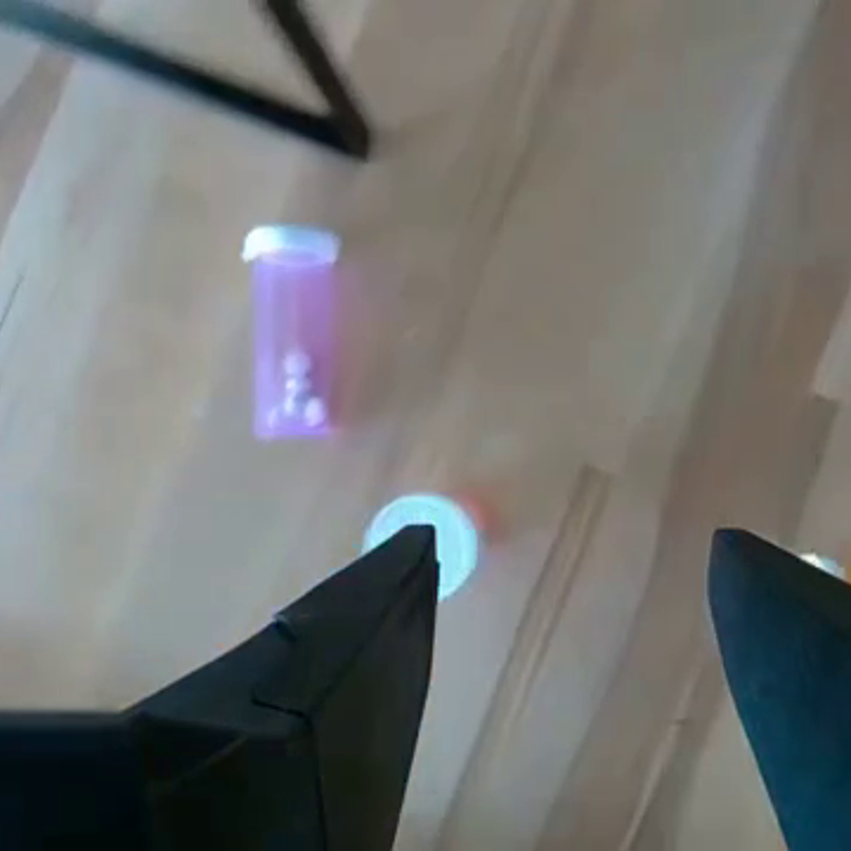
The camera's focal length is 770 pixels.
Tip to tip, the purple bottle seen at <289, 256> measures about 7.0 cm.
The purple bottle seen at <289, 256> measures 2.7 cm across.
